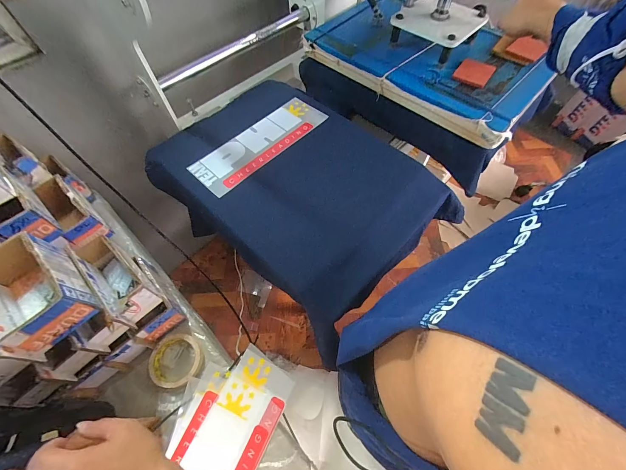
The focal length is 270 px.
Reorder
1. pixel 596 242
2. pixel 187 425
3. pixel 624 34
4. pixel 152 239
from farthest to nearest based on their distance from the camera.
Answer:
pixel 152 239 > pixel 187 425 > pixel 624 34 > pixel 596 242

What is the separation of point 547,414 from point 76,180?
0.942 meters

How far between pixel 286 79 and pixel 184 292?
112.5cm

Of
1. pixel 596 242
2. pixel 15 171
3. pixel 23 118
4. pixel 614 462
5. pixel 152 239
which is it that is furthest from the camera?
pixel 152 239

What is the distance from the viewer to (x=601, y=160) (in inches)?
8.50

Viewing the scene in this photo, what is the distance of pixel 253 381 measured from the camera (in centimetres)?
52.6

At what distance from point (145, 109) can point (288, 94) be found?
1.630 feet

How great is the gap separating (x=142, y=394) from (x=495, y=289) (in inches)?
24.49

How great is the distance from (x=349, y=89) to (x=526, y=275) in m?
0.790

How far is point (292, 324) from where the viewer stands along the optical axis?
1.330 metres

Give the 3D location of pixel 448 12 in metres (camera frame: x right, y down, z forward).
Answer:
(0.343, -0.564, 0.695)

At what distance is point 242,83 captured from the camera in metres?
0.986

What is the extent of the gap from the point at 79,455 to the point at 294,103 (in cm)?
75.4

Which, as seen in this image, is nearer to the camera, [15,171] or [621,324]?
[621,324]

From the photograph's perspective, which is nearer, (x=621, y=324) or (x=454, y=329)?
(x=621, y=324)

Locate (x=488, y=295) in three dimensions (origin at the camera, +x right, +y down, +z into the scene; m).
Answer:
(0.120, 0.041, 0.187)

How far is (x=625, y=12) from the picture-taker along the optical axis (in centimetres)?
33.8

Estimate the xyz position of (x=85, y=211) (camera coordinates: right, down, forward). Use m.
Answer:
(-0.455, -0.046, 0.549)

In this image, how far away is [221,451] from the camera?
47.0 centimetres

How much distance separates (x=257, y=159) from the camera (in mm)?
635

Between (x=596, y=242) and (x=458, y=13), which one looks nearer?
(x=596, y=242)

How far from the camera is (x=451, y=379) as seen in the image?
0.563 feet

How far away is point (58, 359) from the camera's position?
0.460 metres
